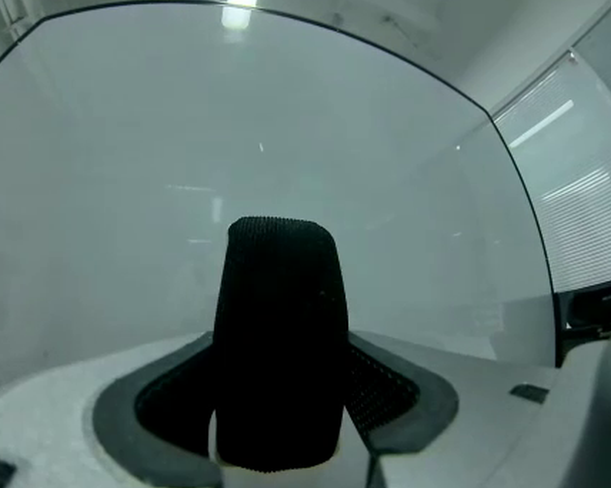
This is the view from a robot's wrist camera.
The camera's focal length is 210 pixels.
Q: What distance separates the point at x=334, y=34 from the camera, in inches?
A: 11.7
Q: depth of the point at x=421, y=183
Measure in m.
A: 0.254
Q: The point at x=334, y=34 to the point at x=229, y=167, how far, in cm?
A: 36.9
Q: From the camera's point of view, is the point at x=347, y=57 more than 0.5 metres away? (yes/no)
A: no
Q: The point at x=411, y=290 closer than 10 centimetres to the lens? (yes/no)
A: no
